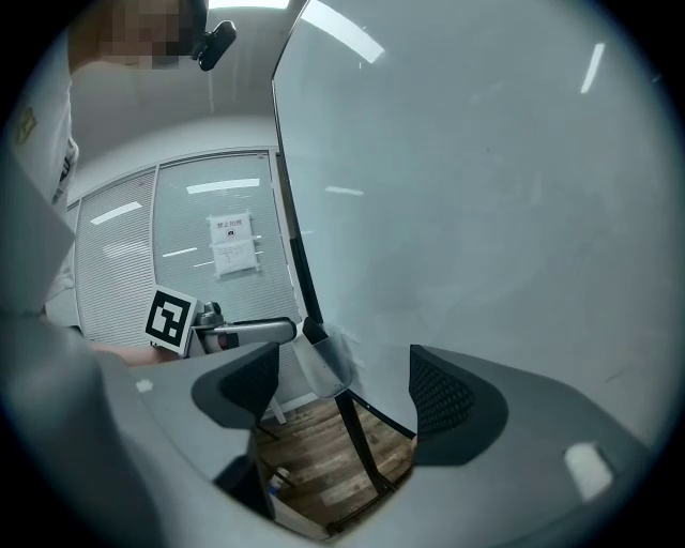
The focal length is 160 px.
Let me know the depth of point <298, 308>.
[A] 29.1in
[B] 85.3in
[C] 49.8in
[D] 17.0in
Answer:
C
Next, the distance between point <387, 351> and the whiteboard box @ <324, 367>.
[A] 4.0in
[B] 6.7in
Answer:
A
Give me the range from the camera to the whiteboard box @ <324, 367>.
[A] 8.2in
[B] 13.3in
[C] 21.4in
[D] 5.1in
Answer:
A
How far back is point <207, 267> relative to point <398, 145>, as seen by the camera?
[A] 12.9in
[B] 34.9in
[C] 21.2in
[D] 57.6in
Answer:
B
Estimate the true distance between point <398, 145> and point <470, 209>.
[A] 1.3in
[B] 12.8in
[C] 6.0in
[D] 2.8in
Answer:
D
Point <329, 297> closer than point <387, 351>?
[A] Yes
[B] No
Answer:
B
How much farther from the camera is point <206, 217> than point <470, 209>?
[A] 127.1in
[B] 36.6in
[C] 68.2in
Answer:
B
